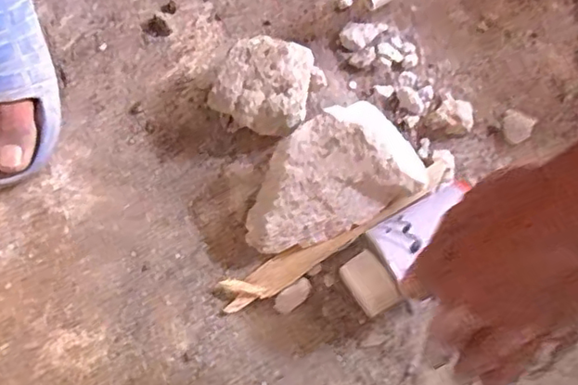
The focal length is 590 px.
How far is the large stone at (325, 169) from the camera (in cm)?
43.0
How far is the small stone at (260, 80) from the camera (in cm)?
45.1
